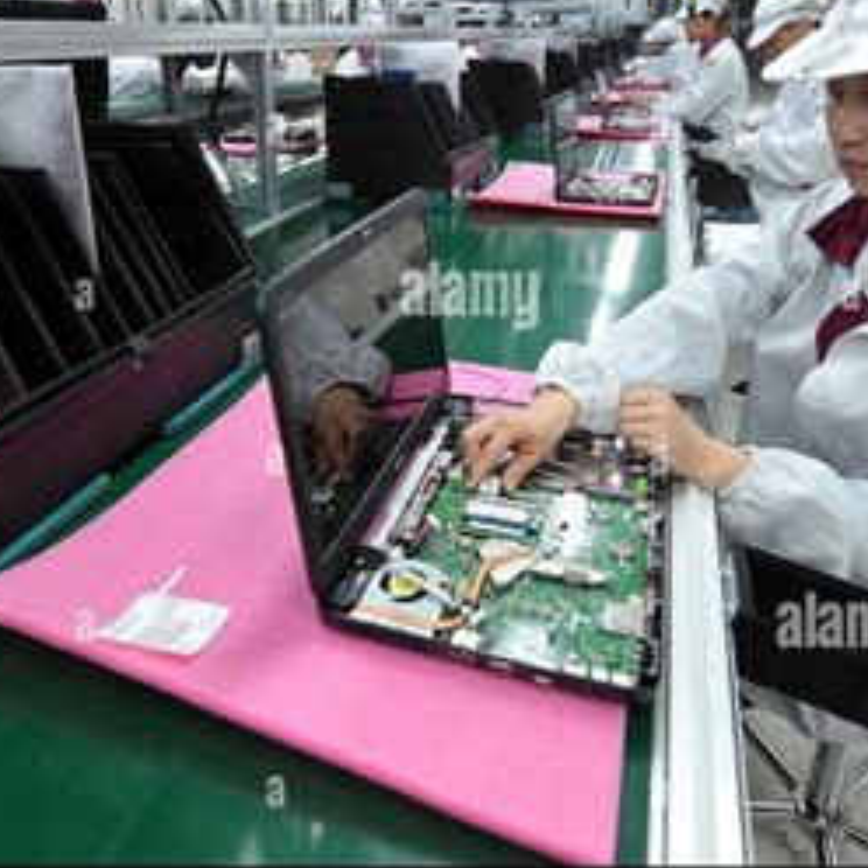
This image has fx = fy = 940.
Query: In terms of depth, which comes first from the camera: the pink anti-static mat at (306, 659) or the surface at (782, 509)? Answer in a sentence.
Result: In the comparison between the pink anti-static mat at (306, 659) and the surface at (782, 509), the closer to the camera is the pink anti-static mat at (306, 659).
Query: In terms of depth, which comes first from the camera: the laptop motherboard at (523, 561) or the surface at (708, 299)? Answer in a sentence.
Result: In the comparison between the laptop motherboard at (523, 561) and the surface at (708, 299), the closer to the camera is the laptop motherboard at (523, 561).
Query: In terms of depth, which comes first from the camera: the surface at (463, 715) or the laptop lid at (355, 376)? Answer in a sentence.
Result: In the comparison between the surface at (463, 715) and the laptop lid at (355, 376), the closer to the camera is the surface at (463, 715).
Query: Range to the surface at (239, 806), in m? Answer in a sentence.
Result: The camera is separated from the surface at (239, 806) by 0.535 m.
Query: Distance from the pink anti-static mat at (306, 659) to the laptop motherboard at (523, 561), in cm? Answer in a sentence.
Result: Between the laptop motherboard at (523, 561) and the pink anti-static mat at (306, 659), the distance is 16.3 cm.
